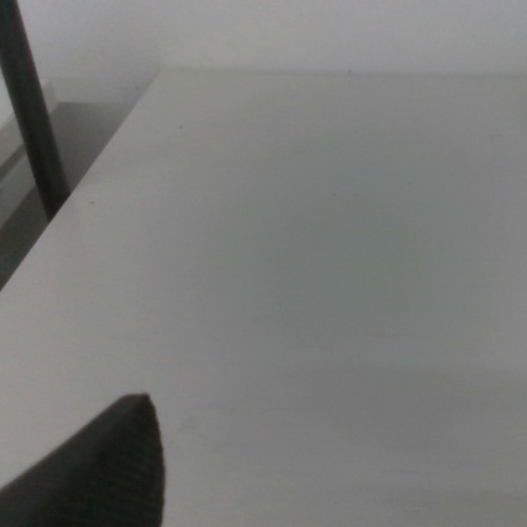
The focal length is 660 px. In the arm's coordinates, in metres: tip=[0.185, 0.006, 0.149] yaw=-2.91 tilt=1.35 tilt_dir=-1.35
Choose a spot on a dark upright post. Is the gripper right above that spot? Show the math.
Dark upright post: pixel (22, 101)
Where the gripper would land: below the picture
Offset right in the picture ≈ -0.189 m
Offset up in the picture ≈ 0.300 m
Picture right, in the arm's axes = (cos(yaw), sin(yaw)) = (cos(-2.91), sin(-2.91)) = (-0.973, -0.230)
Picture up, in the arm's axes = (-sin(yaw), cos(yaw)) = (0.230, -0.973)
Move = offset right * picture right + offset up * picture up = -0.189 * (-0.973, -0.230) + 0.300 * (0.230, -0.973) = (0.253, -0.248) m
New position = tip + move = (0.185, 0.006) + (0.253, -0.248) = (0.438, -0.242) m
Distance to move = sqrt(0.253^2 + (-0.248)^2) = 0.354 m
Lined up (within 0.02 m)? 0.354 >= 0.02, so no
